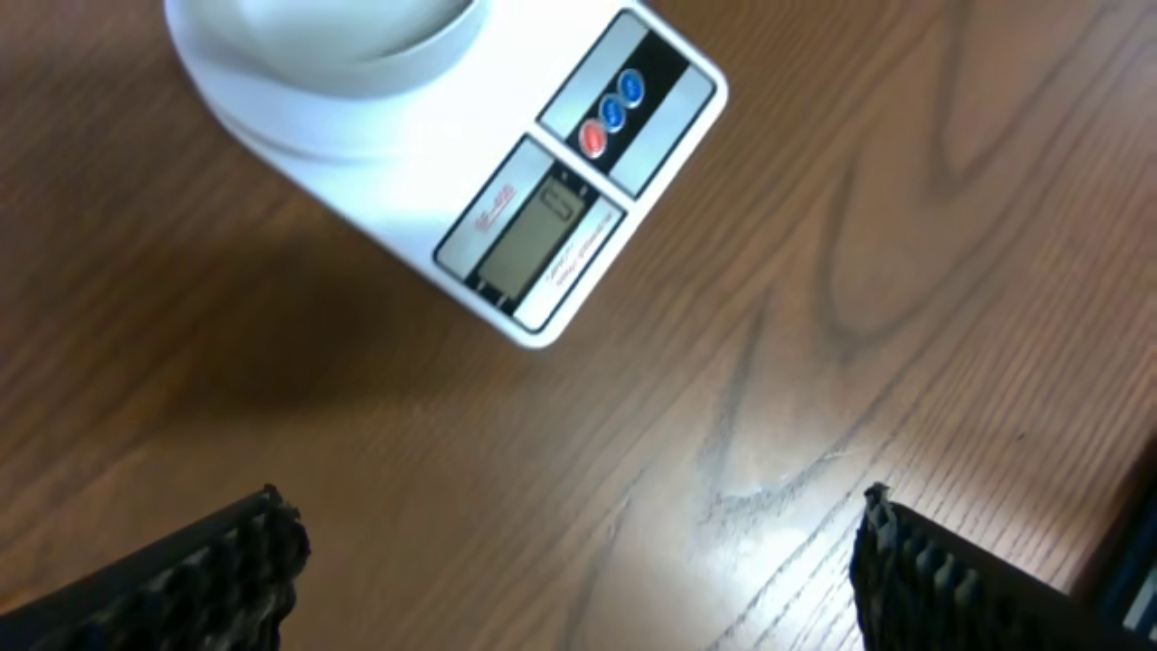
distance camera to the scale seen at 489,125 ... 25 cm
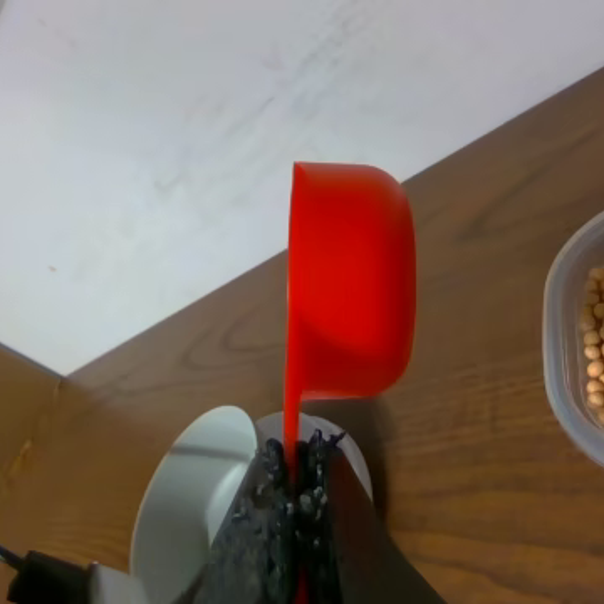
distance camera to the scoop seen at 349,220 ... 10 cm
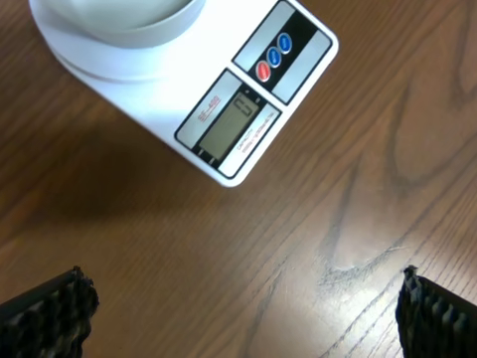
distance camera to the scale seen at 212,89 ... 24 cm
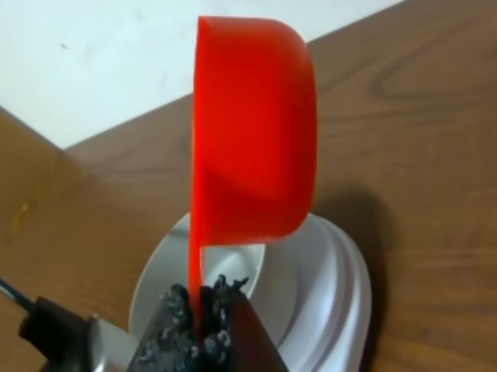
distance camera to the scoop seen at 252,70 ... 10 cm
